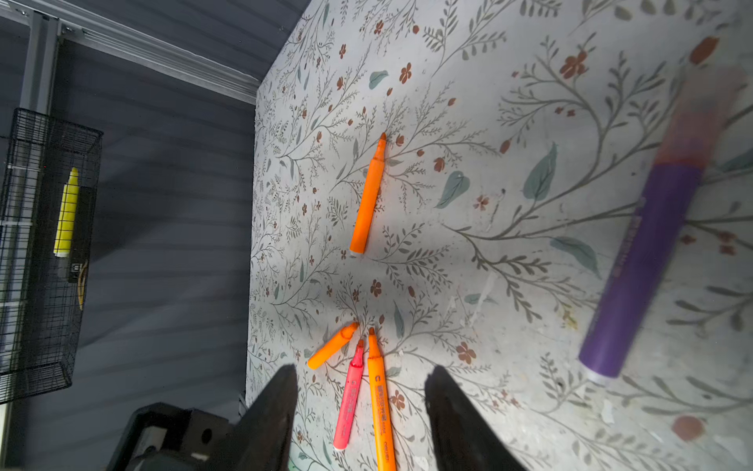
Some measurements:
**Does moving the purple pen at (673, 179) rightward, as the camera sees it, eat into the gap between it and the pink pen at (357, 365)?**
no

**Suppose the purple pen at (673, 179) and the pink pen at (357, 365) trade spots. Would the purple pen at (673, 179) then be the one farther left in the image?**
yes

